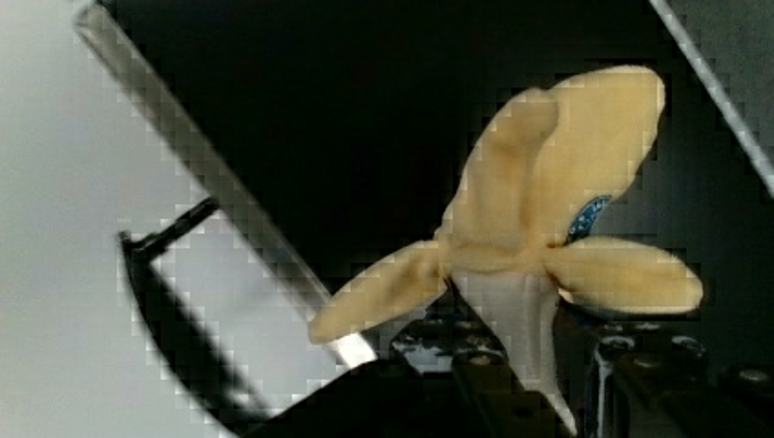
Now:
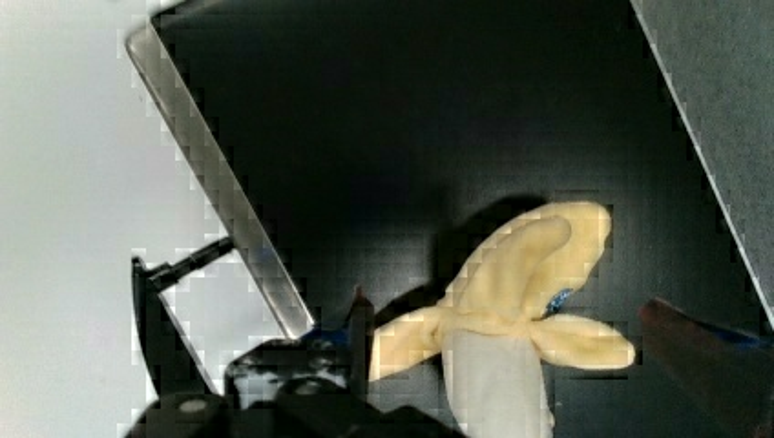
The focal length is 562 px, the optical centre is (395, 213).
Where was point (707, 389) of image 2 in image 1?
on the gripper
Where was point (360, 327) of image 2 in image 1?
on the gripper
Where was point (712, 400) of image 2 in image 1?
on the gripper
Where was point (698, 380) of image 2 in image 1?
on the gripper
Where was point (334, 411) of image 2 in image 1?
on the gripper
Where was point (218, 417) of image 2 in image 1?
on the gripper
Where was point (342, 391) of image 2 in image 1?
on the gripper
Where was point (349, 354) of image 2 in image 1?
on the gripper
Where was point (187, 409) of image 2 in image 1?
on the gripper
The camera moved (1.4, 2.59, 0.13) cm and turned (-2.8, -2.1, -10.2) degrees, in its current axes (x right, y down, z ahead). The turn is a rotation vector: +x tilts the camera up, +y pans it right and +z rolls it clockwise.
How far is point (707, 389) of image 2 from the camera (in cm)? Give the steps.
In image 1: it moves with the camera, so can't triangulate
Depth ~ 13.6 cm
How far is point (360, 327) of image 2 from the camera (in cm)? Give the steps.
In image 1: it moves with the camera, so can't triangulate
Depth ~ 13.3 cm
